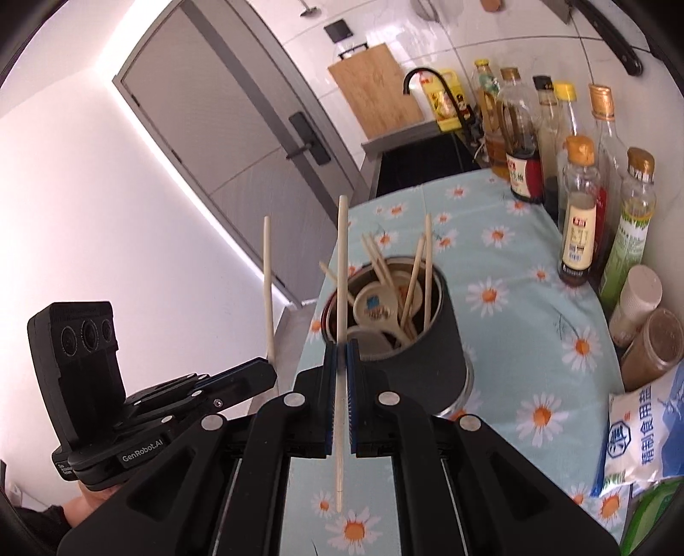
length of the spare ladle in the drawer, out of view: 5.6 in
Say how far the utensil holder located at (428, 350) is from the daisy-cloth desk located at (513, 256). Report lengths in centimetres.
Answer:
29 cm.
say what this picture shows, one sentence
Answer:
A gripper holds a thin pale stick in front of a dark pot of utensils in a kitchen, with a second handheld gripper on the left.
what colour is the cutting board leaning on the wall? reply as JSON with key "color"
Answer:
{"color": "light brown"}
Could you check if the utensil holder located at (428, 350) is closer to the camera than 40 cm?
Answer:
Yes.
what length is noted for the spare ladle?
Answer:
5.6 in
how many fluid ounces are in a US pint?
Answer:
A US pint is 16 US fluid ounces.
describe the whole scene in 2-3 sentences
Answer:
It's a kitchen work area with a floral cloth, a dark pot of utensils in the middle and a row of bottles along the right wall. Two black grippers come in from the bottom and left, each with a thin pale stick at its jaws. A grey door and a white wall are on the left, and a cutting board and a black faucet are at the back.
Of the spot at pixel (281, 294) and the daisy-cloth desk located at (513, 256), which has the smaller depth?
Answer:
The daisy-cloth desk located at (513, 256).
